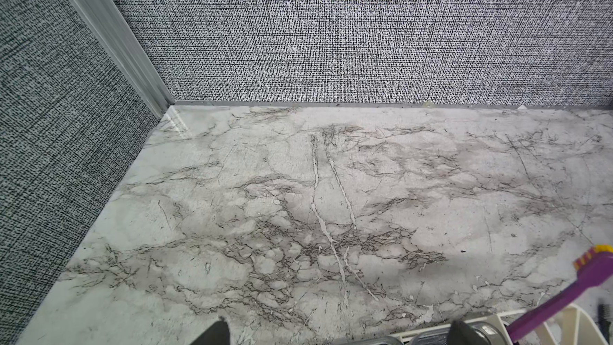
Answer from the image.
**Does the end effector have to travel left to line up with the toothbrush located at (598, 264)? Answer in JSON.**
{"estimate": false}

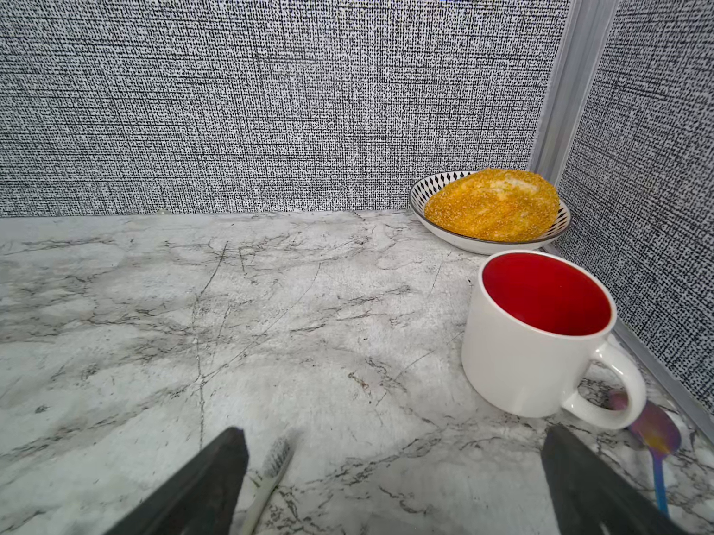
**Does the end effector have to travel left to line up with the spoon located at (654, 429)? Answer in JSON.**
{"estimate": false}

